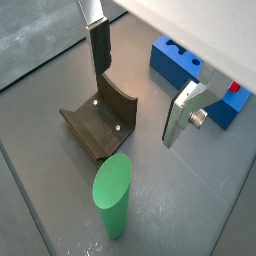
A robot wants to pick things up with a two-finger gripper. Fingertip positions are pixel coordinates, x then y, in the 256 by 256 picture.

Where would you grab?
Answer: [[89, 187], [137, 202]]

